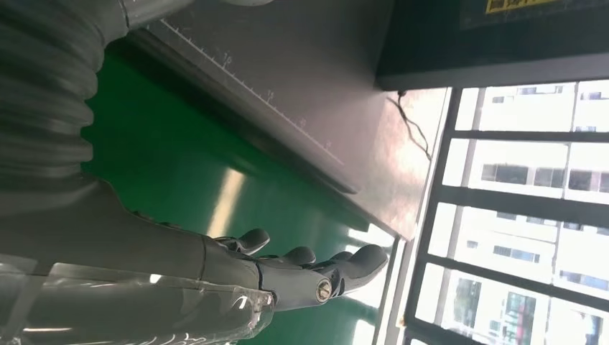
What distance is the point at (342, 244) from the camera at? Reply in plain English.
Looks like 0.528 metres.
